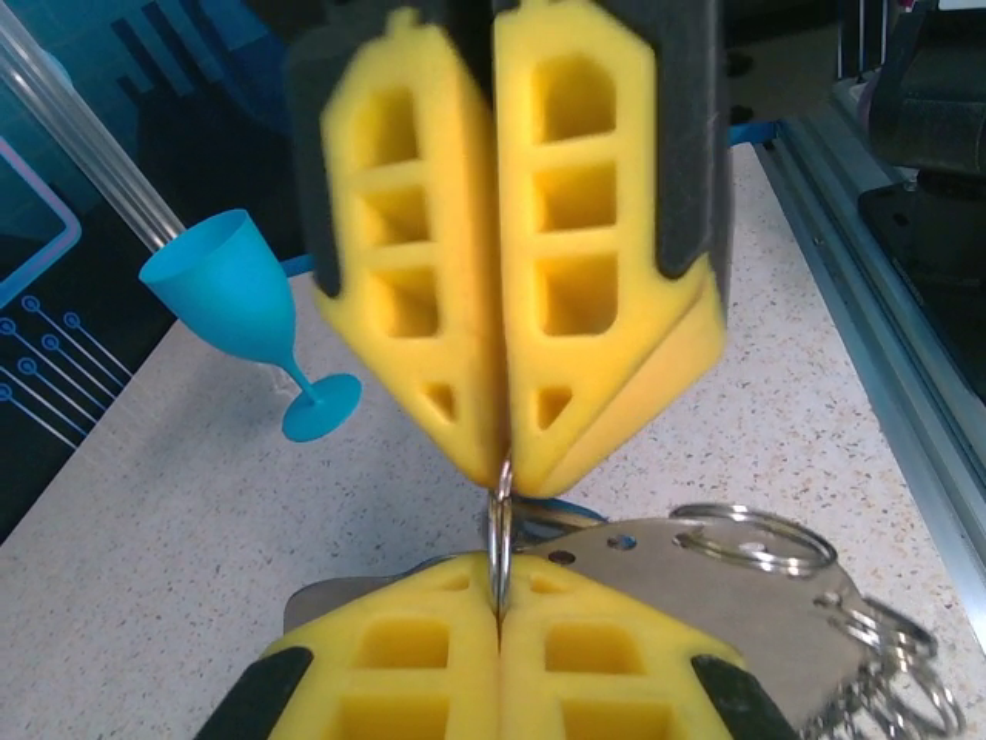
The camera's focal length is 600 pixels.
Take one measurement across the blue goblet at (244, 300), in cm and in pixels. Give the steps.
Actual span ≈ 18.1 cm
Endpoints: (182, 234), (350, 414)
Span in pixels = √((350 - 182)² + (414 - 234)²) = 246 px
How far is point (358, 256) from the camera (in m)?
0.084
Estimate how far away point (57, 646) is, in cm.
41.7
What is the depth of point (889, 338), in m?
0.339
